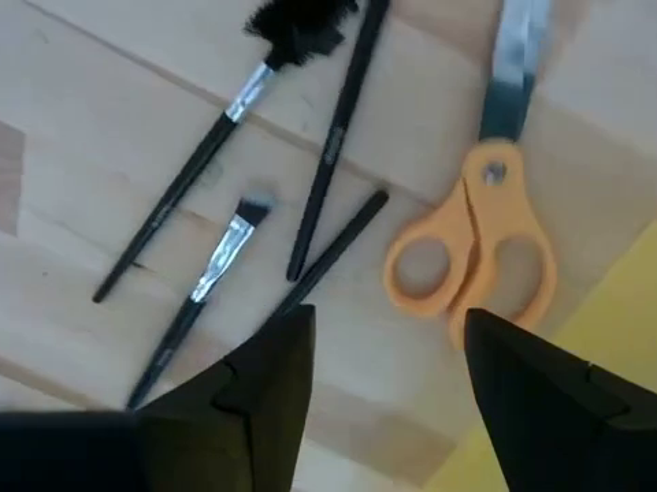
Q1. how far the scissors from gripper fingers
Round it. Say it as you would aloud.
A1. two inches

